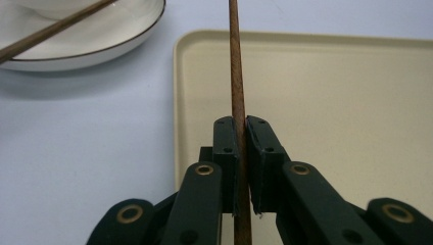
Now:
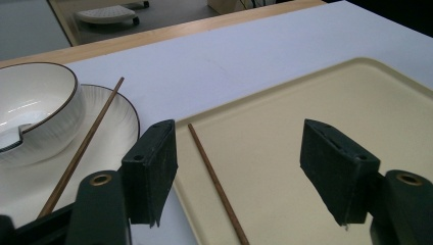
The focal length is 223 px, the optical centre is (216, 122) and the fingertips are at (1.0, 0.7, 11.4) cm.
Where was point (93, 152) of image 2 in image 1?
[107, 28]
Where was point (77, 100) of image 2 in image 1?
out of view
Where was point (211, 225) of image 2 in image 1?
[199, 137]
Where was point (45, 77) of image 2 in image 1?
out of view
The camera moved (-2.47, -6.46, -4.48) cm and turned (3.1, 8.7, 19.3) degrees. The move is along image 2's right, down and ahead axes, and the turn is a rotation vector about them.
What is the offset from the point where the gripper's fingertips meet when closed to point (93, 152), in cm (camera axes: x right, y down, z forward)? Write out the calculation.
In image 1: (107, 28)
Lens distortion: small
With the camera's turn undone = (107, 28) rotated by (-3.1, -8.7, -19.3) degrees = (38, 83)
Disparity in y = 83 - 152 = -69 px
Pixels from centre = 83 - 122 = -39 px
Depth = (focal length * move down - pixels from centre * move ahead) / disparity = (223 * (-6.46) - (-39) * (-4.48)) / (-69) = (-1440.58 - 174.72) / (-69) = -1615.3 / (-69) = 23.4 cm
Right of the camera = (x - centre x) * depth / focal length = (93 - 216) * 23.4 / 223 = -12.9 cm
Down from the camera = (y - centre y) * depth / focal length = (152 - 122) * 23.4 / 223 = 3.1 cm
From the fingertips = (right, down, depth) - fingertips = (-12.9, 3.1, 23.4) - (1.0, 0.7, 11.4) = (-13.9, 2.4, 12.0) cm
If I closed now, would that point be between the fingertips? no
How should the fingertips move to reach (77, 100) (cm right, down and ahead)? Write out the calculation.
In image 1: out of view, so can't triangulate
Depth by eye ≈ 21.2 cm
Right of the camera ≈ -13.4 cm
Down from the camera ≈ -2.1 cm
From the fingertips = (right, down, depth) - fingertips = (-13.4, -2.1, 21.2) - (1.0, 0.7, 11.4) = (-14.4, -2.8, 9.8) cm
If I closed now, would that point be between the fingertips? no
